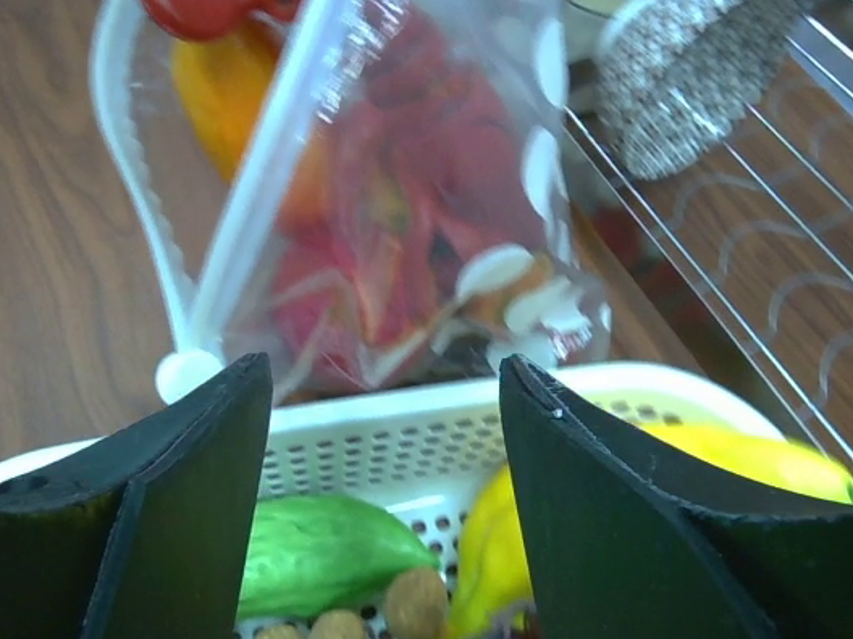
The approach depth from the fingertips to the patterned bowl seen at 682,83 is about ten inches.
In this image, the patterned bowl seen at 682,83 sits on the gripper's right.
